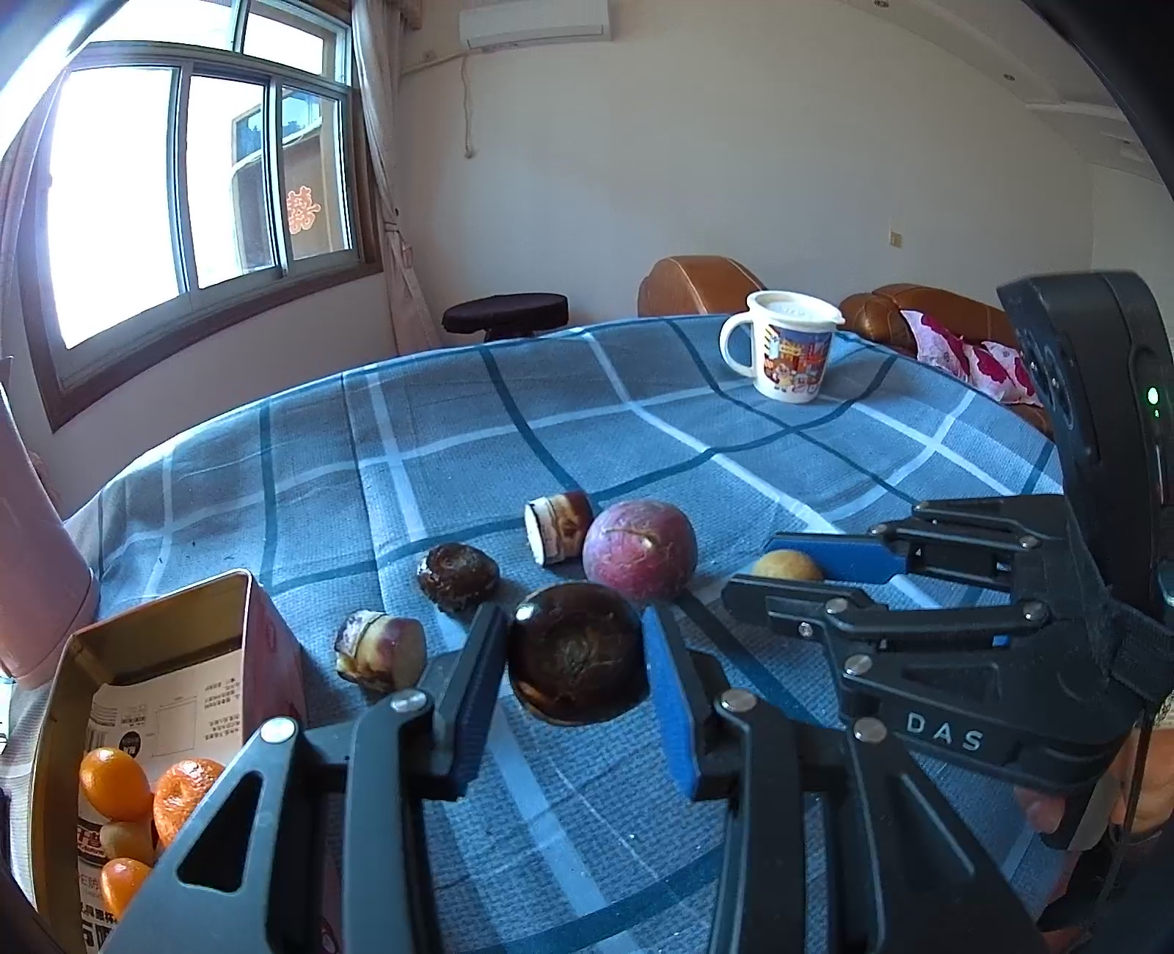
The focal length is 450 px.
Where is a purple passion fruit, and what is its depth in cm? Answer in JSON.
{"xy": [639, 547], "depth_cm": 17.6}
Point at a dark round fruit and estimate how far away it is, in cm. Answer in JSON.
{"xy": [577, 654], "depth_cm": 11.0}
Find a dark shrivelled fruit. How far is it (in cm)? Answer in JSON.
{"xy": [459, 577], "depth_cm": 19.6}
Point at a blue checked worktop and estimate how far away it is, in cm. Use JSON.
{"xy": [456, 456], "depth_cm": 31.9}
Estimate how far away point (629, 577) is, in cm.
17.9
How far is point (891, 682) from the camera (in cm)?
7.5
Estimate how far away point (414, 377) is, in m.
0.355
